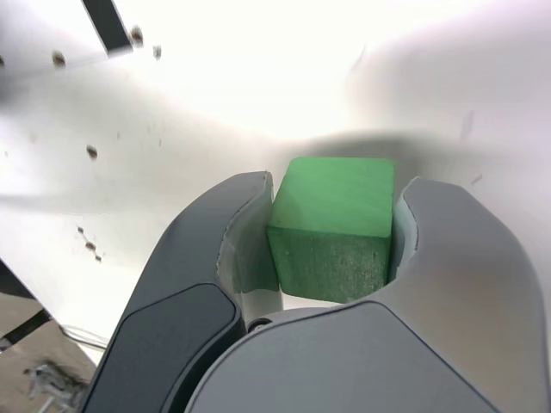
<question>If I'm looking through this camera, how far away is point (408,77)?</question>
<answer>170 millimeters</answer>
<question>Which has the larger distance to the camera, point (34,138) or point (40,359)?</question>
<answer>point (40,359)</answer>
<question>Which sits in front relative to the camera, point (163,317) or point (466,182)?</question>
<answer>point (163,317)</answer>
<question>Estimate depth: point (105,188).</question>
<answer>277 millimeters</answer>
<question>Camera-to-point (18,138) range?</question>
<answer>269 millimeters</answer>
<question>How long would a straight line from point (163,317) to point (18,138) be?</question>
<answer>281 millimeters</answer>
<question>Estimate how far point (105,188) lies from point (466,182) in the physical scene.</question>
<answer>265 millimeters</answer>
<question>What's the distance between point (34,138) and point (40,359)?</question>
<answer>3303 millimeters</answer>
